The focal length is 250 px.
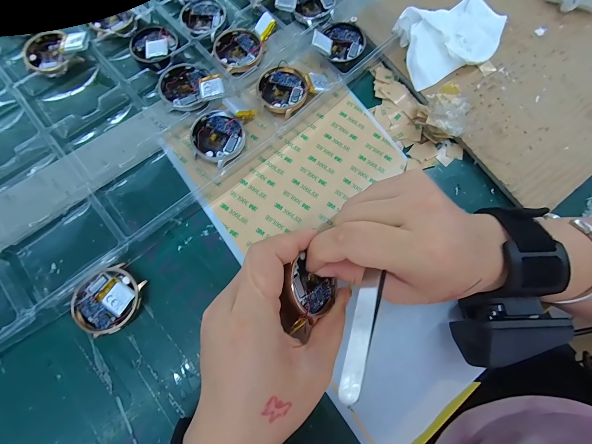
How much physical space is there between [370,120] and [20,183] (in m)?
0.29

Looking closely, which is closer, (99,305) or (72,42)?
(99,305)

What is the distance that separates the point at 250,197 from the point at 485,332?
0.19 m

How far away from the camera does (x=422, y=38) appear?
233 mm

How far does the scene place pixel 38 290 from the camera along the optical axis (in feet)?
0.58

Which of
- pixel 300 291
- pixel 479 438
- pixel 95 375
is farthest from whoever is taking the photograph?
pixel 479 438

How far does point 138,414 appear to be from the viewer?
174 mm

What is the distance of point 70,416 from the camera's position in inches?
6.71

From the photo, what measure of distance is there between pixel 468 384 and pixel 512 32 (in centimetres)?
32.6

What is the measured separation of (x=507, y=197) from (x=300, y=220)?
0.595 ft

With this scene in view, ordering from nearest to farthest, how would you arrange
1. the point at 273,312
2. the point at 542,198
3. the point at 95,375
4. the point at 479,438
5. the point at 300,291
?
the point at 273,312
the point at 300,291
the point at 95,375
the point at 542,198
the point at 479,438

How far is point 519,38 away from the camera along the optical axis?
0.819ft

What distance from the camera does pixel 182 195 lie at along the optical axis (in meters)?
0.21

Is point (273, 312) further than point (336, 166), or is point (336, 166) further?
point (336, 166)

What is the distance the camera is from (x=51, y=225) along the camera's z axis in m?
0.19

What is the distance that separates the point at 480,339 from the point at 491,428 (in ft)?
0.65

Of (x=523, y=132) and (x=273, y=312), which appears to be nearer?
(x=273, y=312)

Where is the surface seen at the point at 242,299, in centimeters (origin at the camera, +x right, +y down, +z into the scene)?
(-2.7, 3.9, 12.9)

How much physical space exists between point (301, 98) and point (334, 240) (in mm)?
147

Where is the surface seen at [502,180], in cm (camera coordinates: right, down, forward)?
(17.7, -3.6, 21.8)

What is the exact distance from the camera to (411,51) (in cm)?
21.9

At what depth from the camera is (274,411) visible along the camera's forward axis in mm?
125

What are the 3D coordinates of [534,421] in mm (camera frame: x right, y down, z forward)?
(235, 197, 250)
